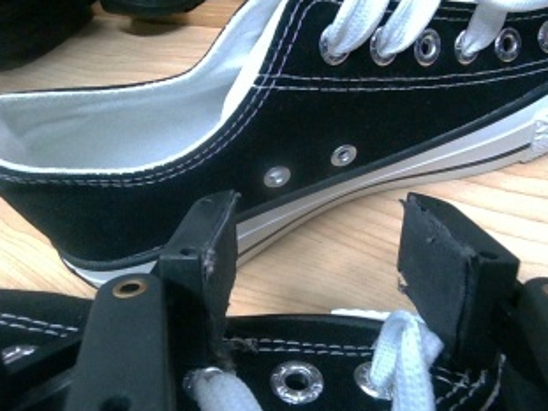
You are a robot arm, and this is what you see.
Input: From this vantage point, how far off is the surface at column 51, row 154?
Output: Depth: 131 mm.
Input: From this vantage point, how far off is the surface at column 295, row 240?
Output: Depth: 154 mm.
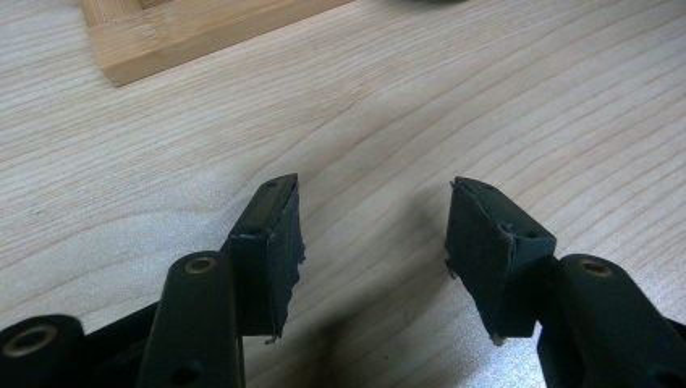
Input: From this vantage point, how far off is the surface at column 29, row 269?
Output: Depth: 104 mm.
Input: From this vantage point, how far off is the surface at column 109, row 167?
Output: Depth: 117 mm.
